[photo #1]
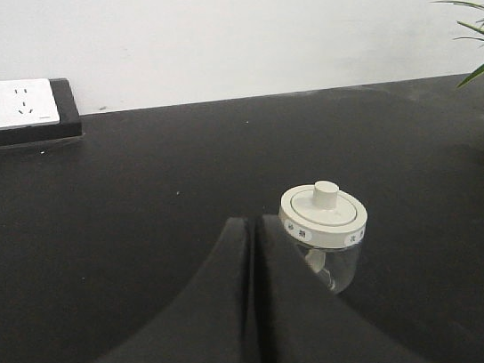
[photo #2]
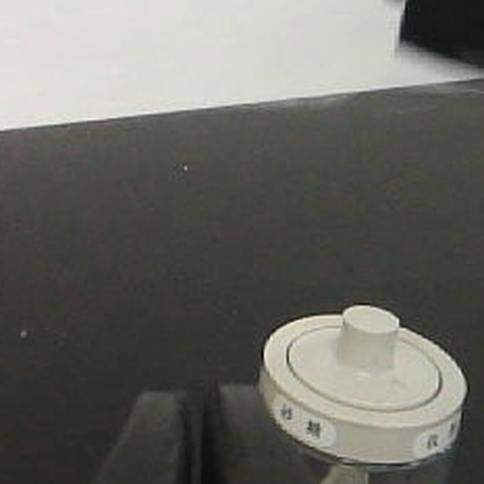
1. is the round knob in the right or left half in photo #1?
Right.
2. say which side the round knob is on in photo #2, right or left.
Right.
